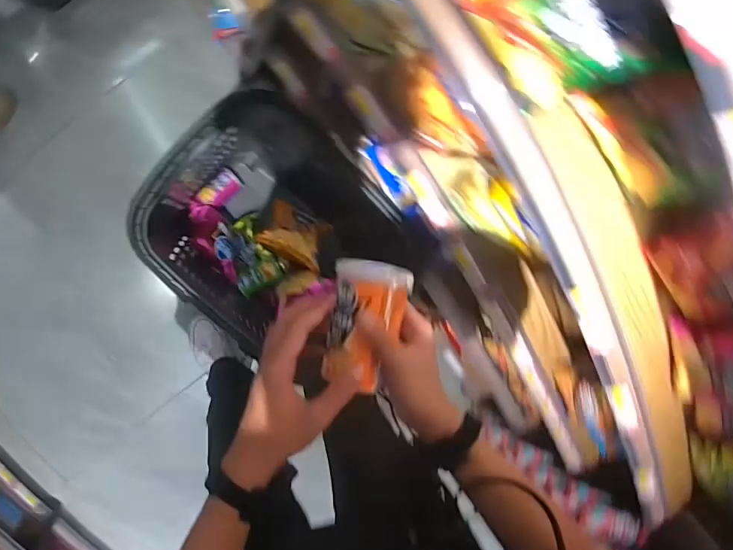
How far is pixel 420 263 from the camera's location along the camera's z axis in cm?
102.5

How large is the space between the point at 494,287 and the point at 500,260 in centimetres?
5.1

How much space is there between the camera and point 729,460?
57.2cm

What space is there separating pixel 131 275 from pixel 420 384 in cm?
101.0

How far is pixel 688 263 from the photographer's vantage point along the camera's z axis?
1.565 feet

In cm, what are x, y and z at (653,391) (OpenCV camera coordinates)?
(44.1, 17.4, 59.5)

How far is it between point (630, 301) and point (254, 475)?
499 mm

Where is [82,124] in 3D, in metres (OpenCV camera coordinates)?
(-0.766, -0.415, 1.038)

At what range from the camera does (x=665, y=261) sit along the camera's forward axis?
19.92 inches

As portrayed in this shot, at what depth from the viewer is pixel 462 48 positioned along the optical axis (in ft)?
1.35

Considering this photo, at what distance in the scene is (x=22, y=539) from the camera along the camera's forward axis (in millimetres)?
879

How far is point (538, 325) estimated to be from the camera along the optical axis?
82.4cm

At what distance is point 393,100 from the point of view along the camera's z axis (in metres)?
0.65

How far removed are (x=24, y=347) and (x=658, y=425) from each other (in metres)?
1.67

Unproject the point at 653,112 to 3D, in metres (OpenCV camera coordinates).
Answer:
(0.289, -0.164, 0.380)

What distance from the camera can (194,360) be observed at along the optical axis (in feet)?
3.84

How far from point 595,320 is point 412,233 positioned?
49.2 centimetres
